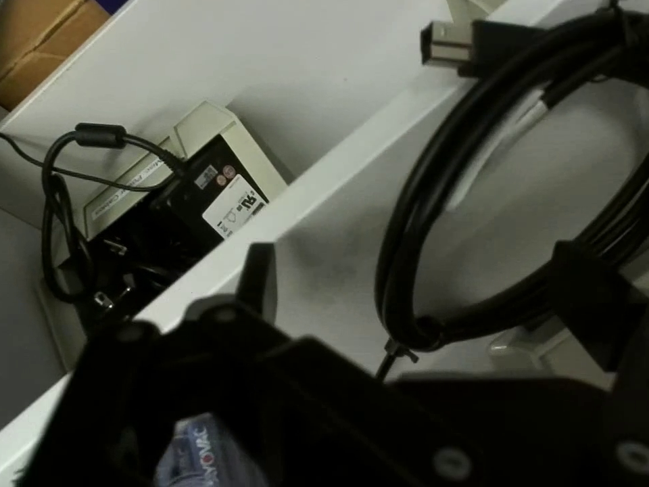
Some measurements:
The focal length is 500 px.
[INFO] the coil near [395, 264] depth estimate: 166 millimetres.
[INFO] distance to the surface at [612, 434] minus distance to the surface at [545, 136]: -120 millimetres.
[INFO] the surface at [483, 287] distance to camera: 233 millimetres.
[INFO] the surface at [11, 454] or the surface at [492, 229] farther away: The surface at [492, 229].
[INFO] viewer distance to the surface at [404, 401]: 77 millimetres.
